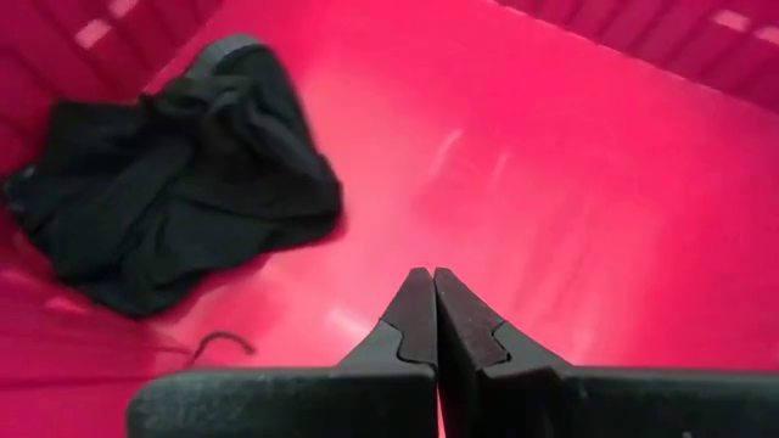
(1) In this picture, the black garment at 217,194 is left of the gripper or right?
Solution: Left
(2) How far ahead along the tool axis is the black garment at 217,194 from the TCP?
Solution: 6.1 in
